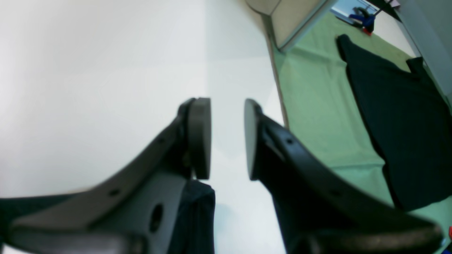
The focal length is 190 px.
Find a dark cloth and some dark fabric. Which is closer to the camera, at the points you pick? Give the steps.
Dark cloth: pixel (192, 239), depth ≈ 20.7 cm
Dark fabric: pixel (404, 109), depth ≈ 55.0 cm
Compare the depths: 20.7 < 55.0
Answer: dark cloth
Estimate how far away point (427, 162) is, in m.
0.489
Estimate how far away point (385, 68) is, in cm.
60.7
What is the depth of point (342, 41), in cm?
47.9
